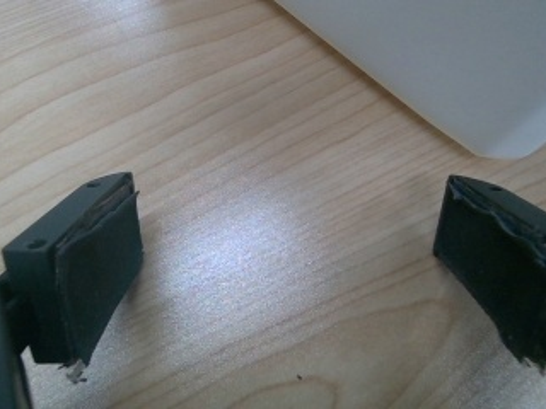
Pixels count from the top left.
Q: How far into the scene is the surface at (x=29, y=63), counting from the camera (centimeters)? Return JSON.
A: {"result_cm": 12.7}
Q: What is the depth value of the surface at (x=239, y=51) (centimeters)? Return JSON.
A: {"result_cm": 13.4}
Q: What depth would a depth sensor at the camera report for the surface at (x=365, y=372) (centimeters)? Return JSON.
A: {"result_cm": 9.2}
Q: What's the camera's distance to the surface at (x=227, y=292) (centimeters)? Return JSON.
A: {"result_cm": 9.8}
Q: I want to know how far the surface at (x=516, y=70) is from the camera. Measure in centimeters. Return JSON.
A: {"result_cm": 9.1}
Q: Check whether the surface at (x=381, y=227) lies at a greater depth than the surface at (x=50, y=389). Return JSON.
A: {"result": true}
